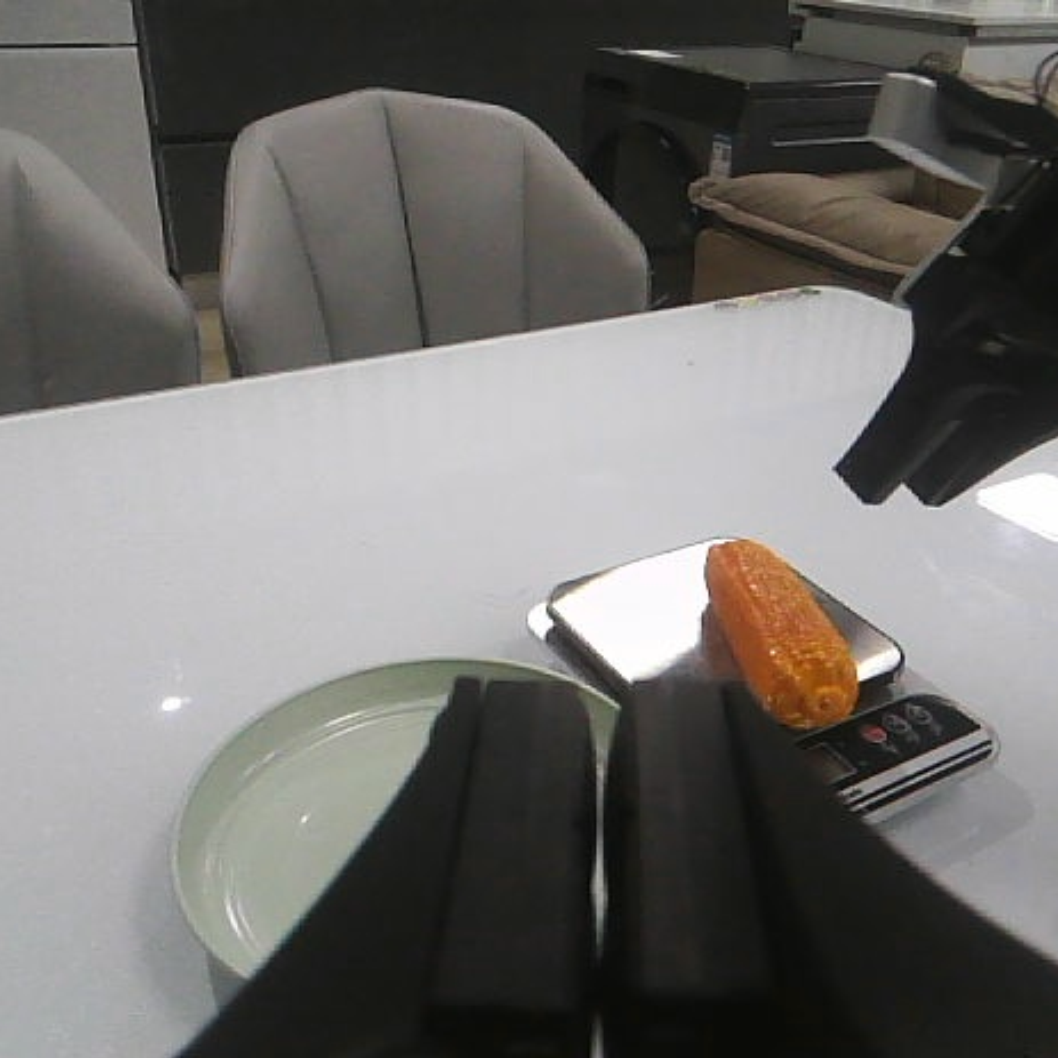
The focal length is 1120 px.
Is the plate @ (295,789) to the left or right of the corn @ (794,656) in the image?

left

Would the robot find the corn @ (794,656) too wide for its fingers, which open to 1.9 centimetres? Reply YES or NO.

YES.

